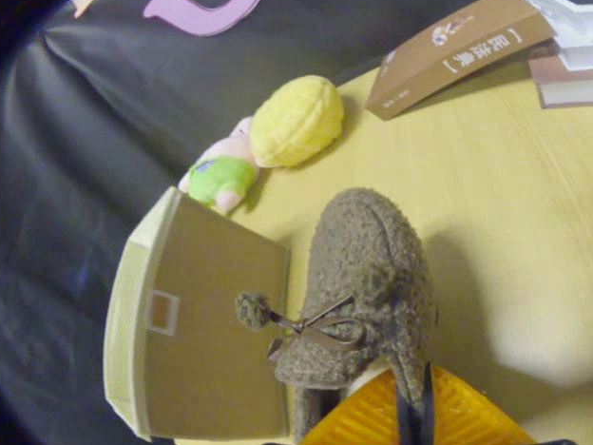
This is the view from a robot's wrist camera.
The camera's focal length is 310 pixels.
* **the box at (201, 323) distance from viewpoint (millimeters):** 279
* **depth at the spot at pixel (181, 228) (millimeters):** 302
